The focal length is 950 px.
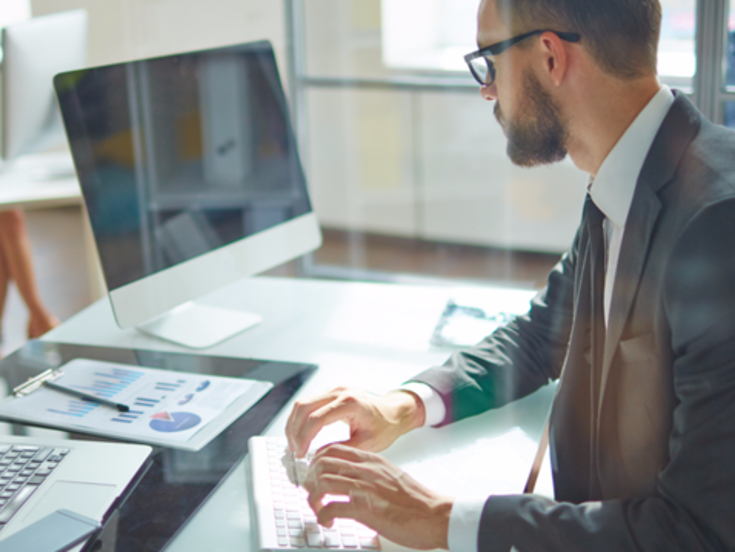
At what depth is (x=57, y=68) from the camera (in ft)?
8.08

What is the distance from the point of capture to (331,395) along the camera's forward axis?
3.70ft

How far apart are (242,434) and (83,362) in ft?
1.10

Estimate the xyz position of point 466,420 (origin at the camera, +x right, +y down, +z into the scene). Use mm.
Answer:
(125, 183, 1219)

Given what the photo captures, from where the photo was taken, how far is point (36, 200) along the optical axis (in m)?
2.46

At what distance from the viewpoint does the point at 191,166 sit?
1.46 meters

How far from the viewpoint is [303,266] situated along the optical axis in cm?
382

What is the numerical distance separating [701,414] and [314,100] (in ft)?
10.8

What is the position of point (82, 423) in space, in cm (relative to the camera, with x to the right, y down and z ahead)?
(-36, 18, 116)

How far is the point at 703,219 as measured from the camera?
879 mm

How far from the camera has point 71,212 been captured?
372 cm

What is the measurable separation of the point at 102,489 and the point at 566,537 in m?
0.48

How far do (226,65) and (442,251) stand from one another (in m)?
2.61

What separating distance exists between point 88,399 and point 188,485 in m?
0.27

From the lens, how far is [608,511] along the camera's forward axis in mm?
892

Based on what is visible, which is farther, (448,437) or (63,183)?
(63,183)

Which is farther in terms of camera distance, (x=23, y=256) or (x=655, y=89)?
(x=23, y=256)

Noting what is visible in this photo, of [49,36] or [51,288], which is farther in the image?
[51,288]

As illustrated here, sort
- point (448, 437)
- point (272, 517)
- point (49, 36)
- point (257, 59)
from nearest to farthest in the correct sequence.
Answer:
point (272, 517)
point (448, 437)
point (257, 59)
point (49, 36)

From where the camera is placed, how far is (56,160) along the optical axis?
2842mm

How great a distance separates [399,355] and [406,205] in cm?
270

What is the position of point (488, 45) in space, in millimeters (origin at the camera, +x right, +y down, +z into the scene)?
(143, -274, 1131)

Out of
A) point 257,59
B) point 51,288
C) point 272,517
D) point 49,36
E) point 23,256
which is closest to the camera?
point 272,517
